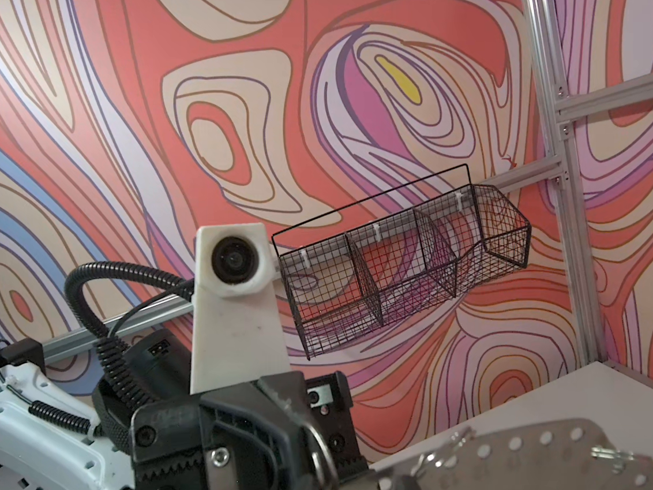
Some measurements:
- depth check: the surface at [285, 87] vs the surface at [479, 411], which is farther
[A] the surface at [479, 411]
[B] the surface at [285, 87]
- [A]
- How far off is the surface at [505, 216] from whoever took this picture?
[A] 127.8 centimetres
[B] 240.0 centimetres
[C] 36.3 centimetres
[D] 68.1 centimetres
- [D]
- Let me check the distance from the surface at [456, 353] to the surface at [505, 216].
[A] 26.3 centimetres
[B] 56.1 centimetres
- [A]
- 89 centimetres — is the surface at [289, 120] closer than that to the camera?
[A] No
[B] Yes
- [B]
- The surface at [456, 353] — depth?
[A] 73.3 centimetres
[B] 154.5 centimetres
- [A]
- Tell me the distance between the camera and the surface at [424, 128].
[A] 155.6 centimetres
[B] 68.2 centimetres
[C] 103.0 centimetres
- [B]
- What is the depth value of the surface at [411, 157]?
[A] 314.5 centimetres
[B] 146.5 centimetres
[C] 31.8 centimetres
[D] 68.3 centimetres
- [D]
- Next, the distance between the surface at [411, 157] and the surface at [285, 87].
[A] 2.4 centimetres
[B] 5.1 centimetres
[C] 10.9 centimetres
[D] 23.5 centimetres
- [D]
